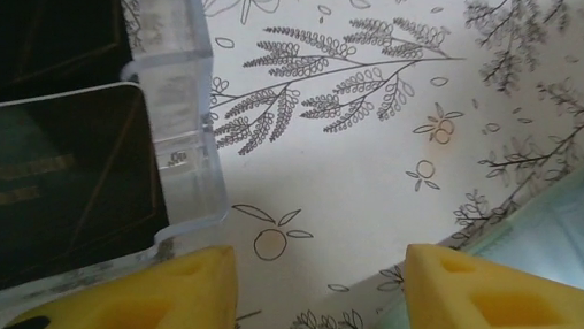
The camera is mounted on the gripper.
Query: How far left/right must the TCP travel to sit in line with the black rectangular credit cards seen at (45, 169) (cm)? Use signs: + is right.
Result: -4.6
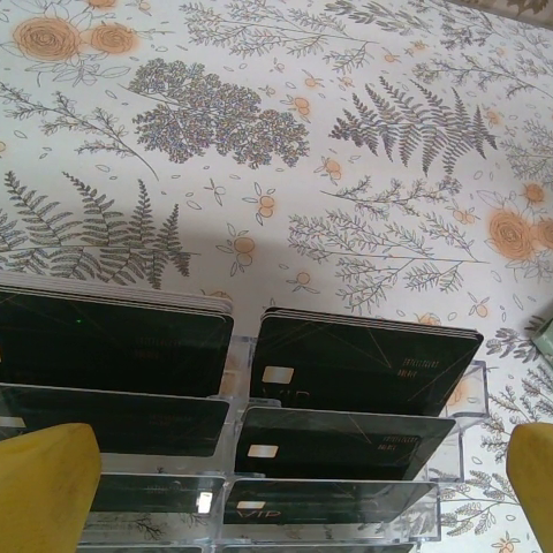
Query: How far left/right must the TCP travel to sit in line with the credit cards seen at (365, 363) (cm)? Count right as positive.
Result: 1.9
